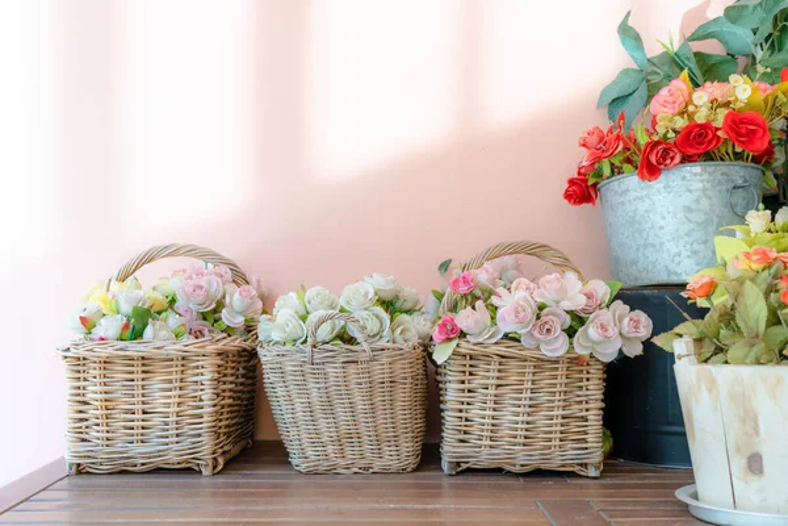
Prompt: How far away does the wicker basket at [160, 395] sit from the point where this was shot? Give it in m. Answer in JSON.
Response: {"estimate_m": 1.42}

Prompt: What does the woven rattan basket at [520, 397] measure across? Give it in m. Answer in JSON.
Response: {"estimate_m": 0.21}

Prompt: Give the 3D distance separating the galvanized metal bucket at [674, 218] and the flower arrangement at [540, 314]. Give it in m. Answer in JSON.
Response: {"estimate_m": 0.24}

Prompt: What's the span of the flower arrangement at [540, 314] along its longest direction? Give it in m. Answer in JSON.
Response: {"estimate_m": 0.27}

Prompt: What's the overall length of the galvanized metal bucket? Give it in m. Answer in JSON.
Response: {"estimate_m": 0.23}

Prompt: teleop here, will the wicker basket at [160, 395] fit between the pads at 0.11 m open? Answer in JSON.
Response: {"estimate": false}

